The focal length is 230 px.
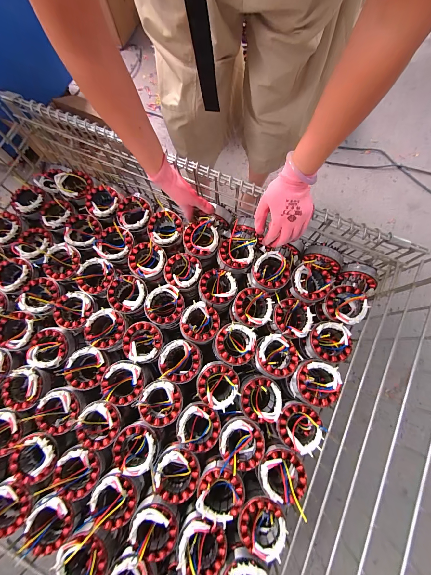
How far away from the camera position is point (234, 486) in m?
0.434

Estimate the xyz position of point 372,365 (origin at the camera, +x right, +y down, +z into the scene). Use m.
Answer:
(0.272, 0.135, 0.401)

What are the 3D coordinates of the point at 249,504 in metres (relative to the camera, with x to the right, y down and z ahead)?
(0.062, 0.398, 0.423)

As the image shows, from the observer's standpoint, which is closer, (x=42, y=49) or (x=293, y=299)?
(x=293, y=299)

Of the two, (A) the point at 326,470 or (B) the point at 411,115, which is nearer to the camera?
(A) the point at 326,470

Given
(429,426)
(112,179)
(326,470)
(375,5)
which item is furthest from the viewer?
(112,179)

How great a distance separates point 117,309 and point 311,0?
64.5 centimetres

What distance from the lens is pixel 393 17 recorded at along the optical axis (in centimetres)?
20.7

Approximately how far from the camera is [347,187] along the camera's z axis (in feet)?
3.357

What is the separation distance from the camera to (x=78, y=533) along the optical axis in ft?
1.365

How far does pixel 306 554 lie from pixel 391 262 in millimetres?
537

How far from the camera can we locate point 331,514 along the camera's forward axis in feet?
1.141

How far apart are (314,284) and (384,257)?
14.7 cm

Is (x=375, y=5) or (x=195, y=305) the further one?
(x=195, y=305)

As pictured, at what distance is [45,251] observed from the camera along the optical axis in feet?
1.783

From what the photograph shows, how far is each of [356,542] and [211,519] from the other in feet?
0.779

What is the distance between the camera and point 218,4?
38.0cm

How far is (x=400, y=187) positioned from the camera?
100.7cm

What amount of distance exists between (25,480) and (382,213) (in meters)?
1.367

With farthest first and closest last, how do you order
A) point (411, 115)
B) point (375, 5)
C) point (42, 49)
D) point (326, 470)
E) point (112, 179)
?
point (411, 115) → point (42, 49) → point (112, 179) → point (326, 470) → point (375, 5)

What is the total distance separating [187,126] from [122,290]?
1.455 ft

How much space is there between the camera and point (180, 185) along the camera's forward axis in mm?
461

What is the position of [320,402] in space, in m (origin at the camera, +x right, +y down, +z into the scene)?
(0.203, 0.222, 0.446)
